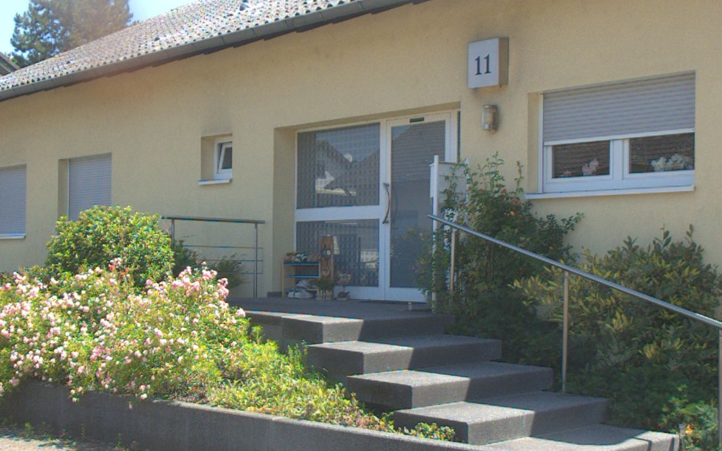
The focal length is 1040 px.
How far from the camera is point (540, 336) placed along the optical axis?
8695 mm

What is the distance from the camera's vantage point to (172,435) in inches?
312

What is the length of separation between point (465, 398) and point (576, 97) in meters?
3.68

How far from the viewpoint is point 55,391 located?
8819mm

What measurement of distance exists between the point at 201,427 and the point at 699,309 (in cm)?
414

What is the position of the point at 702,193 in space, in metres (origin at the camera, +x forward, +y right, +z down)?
(8.99, 2.87, -0.26)

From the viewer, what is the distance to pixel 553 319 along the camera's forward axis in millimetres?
9481

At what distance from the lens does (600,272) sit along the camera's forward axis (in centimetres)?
859

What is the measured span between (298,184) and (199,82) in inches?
85.9

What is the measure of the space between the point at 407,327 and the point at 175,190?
629 cm

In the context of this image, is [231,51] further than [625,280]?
Yes

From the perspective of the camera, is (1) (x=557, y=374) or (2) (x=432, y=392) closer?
(2) (x=432, y=392)

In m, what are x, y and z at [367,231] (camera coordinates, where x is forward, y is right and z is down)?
(12.55, 0.07, 0.07)

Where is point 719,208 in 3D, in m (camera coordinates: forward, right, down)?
(8.88, 2.98, -0.13)

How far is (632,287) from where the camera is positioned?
8457mm

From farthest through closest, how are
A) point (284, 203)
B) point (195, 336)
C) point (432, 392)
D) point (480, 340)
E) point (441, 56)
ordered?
point (284, 203) > point (441, 56) > point (480, 340) > point (195, 336) > point (432, 392)

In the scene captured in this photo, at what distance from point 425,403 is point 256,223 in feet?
20.4

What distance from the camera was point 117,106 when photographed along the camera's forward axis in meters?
15.5

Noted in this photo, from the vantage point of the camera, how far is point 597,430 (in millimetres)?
7226

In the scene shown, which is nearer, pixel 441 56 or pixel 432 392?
pixel 432 392

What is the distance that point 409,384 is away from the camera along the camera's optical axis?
23.8 feet

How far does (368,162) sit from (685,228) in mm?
4398

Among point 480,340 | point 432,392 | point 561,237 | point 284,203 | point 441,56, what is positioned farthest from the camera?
point 284,203
